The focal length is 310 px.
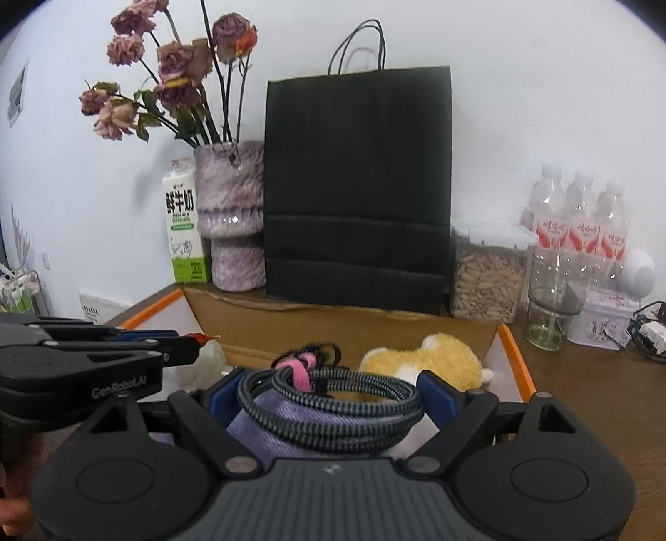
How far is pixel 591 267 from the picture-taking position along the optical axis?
0.343 m

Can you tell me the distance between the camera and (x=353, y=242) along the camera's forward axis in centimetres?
39.9

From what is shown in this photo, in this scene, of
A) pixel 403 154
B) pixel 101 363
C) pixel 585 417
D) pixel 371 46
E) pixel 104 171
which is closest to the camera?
pixel 101 363

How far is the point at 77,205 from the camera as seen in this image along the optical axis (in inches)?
29.57

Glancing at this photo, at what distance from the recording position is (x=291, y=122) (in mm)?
364

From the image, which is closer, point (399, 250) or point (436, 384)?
point (436, 384)

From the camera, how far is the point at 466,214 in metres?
0.441

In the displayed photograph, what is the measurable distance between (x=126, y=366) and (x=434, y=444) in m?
0.111

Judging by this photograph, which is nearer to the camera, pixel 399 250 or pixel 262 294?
pixel 399 250

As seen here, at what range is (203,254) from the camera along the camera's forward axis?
0.521 meters

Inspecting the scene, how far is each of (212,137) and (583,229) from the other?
0.571 m

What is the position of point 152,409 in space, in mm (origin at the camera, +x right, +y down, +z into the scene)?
(-54, 33, 77)

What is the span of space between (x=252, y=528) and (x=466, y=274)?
386 millimetres

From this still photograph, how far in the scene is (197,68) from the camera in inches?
11.35

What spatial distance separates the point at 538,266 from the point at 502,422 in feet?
1.109

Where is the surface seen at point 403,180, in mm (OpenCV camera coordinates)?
(83, -143, 345)

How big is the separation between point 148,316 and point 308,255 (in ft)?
0.753

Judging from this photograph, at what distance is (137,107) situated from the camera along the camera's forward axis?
0.350 m

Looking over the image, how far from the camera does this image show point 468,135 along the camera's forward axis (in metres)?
0.390

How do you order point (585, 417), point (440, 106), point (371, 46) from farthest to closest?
point (371, 46) → point (440, 106) → point (585, 417)

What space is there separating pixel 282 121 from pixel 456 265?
0.987 ft

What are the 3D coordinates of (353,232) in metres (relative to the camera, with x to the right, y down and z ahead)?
(0.025, -0.089, 0.395)

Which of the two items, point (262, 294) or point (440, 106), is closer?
point (440, 106)
